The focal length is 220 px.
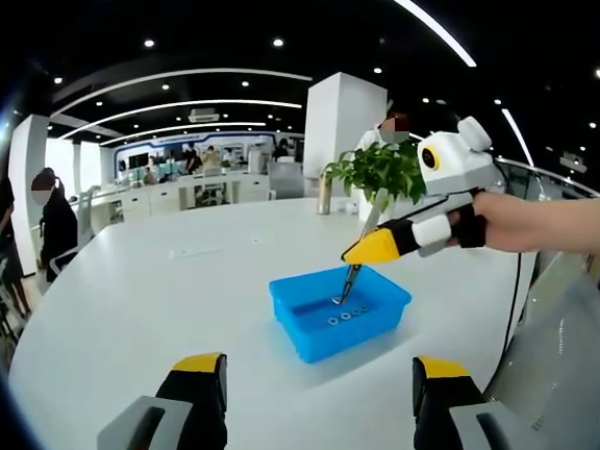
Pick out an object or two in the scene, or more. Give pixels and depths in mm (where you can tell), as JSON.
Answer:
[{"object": "container", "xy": [311, 344], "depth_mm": 200}, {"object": "tweezers", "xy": [350, 276], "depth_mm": 201}, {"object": "washers", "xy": [346, 316]}]

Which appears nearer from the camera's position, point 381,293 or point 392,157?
point 381,293

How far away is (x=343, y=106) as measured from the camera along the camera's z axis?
282.0 cm

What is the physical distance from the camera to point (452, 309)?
0.974ft

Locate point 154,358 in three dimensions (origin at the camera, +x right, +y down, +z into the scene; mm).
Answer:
(-197, 163, 199)

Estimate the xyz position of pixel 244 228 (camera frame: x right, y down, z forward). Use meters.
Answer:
(-0.184, 0.010, 0.710)

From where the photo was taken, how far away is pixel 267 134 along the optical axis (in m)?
4.977

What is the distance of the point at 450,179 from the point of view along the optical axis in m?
0.171

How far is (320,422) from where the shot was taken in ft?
0.472

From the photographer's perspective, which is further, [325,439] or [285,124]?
[285,124]

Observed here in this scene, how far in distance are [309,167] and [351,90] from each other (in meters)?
1.459

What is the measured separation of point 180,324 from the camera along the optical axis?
271mm

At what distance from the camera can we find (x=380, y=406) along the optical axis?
0.154 metres

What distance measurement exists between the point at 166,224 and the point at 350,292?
30.18 inches

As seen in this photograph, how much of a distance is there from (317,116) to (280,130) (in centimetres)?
215.0

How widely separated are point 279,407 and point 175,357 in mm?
149

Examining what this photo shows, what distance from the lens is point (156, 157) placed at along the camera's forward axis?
4.479 metres

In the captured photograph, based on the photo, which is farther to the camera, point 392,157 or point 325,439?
point 392,157
